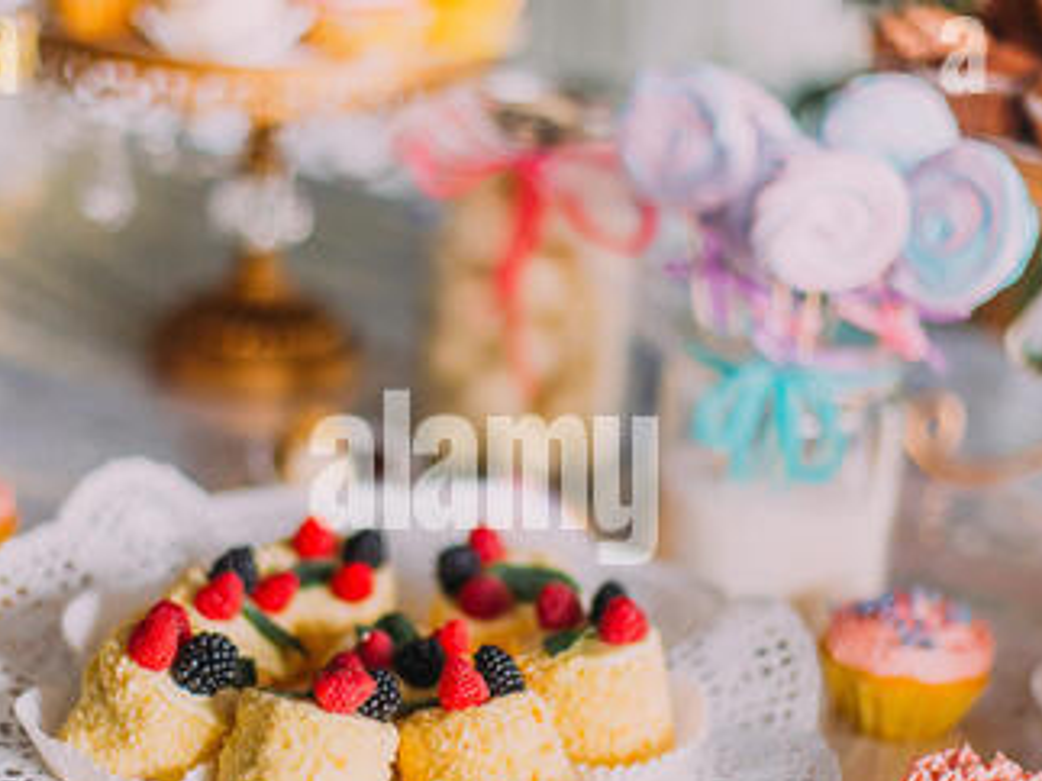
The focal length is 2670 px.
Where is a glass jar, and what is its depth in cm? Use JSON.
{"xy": [782, 479], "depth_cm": 97.6}
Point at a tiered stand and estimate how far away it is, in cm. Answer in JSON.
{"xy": [259, 288], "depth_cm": 122.7}
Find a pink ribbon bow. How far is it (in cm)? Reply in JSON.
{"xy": [537, 188], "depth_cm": 105.6}
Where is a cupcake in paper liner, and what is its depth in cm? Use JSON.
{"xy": [304, 776], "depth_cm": 79.7}
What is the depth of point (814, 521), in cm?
97.4
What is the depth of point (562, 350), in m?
1.101
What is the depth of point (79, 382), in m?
1.174
